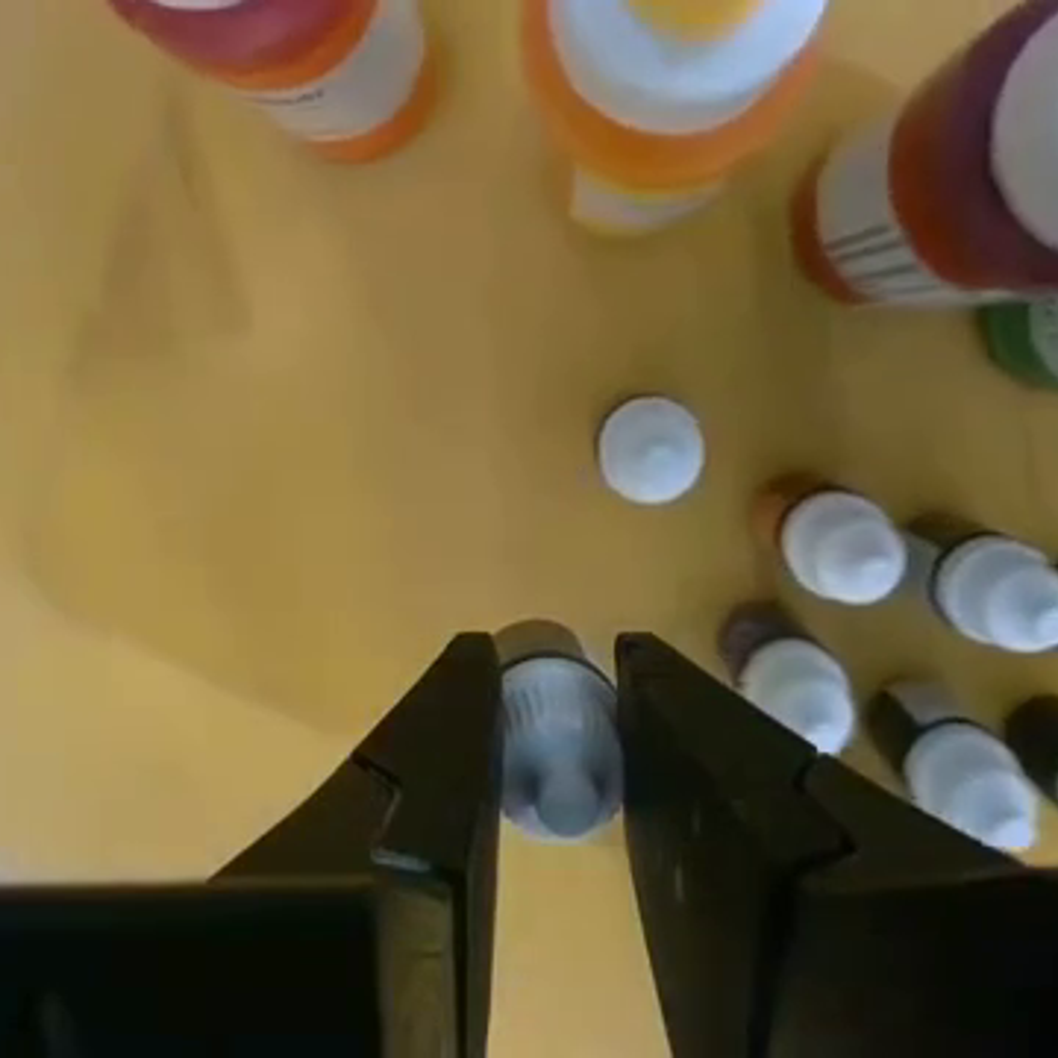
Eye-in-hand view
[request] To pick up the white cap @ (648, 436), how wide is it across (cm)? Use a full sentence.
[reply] The breadth of the white cap @ (648, 436) is about 1.7 centimeters.
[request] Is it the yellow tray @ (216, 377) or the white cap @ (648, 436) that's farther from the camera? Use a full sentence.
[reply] Ranking the yellow tray @ (216, 377) and the white cap @ (648, 436) by depth, the farther comes out as the yellow tray.
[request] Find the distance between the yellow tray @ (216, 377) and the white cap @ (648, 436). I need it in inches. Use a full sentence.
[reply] A string stretched from the yellow tray @ (216, 377) to the white cap @ (648, 436) would measure 3.7 inches.
